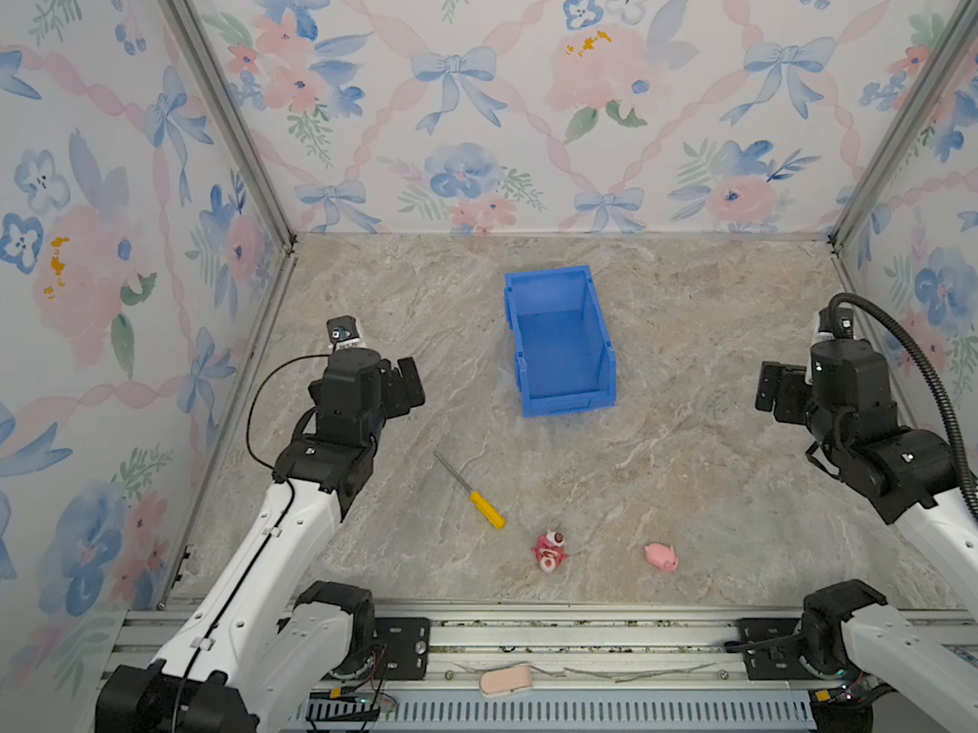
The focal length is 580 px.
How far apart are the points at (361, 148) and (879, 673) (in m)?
1.078
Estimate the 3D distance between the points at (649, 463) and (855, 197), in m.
0.700
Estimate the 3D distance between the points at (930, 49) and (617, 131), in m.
0.513
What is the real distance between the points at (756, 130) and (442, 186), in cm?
60.4
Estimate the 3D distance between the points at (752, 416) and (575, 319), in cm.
34.4
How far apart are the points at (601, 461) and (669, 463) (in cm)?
10.8
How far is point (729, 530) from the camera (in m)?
0.856
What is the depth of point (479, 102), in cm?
102.5
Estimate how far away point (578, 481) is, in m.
0.900
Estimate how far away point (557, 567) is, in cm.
81.1
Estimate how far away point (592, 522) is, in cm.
86.3
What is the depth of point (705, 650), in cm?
76.9
